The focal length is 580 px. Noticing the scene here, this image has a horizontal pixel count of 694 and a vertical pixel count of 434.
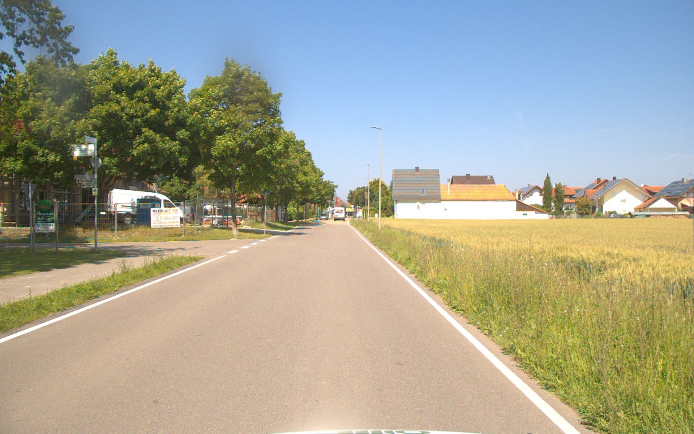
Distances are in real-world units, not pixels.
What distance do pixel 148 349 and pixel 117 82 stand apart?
28.2 meters

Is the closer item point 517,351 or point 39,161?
point 517,351

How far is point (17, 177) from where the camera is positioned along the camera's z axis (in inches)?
1344

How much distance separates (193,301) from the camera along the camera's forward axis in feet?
33.0

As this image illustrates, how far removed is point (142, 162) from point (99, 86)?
430 centimetres

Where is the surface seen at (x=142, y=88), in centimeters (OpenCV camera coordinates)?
(-1152, -653, 3206)

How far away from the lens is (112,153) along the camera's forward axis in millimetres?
38936

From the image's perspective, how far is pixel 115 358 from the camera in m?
6.04

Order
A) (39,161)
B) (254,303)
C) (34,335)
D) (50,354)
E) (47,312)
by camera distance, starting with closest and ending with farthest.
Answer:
(50,354)
(34,335)
(47,312)
(254,303)
(39,161)

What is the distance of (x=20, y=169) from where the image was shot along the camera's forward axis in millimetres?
30744

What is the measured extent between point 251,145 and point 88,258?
1770 centimetres

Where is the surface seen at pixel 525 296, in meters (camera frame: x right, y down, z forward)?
(2.15, 0.98, 7.27)

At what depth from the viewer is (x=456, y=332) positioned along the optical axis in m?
7.58

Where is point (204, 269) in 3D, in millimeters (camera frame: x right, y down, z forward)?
(-3919, 1413, 15406)

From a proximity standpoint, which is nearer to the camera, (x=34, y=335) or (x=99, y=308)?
(x=34, y=335)

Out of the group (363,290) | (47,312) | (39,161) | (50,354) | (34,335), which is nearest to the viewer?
(50,354)

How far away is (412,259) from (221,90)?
76.1 feet

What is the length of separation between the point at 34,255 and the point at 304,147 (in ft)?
182

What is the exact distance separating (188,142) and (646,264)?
28.4 m

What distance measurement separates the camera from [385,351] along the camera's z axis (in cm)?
648

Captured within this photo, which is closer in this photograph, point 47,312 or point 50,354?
point 50,354

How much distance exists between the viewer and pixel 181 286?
1187 centimetres

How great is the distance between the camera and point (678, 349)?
15.6ft
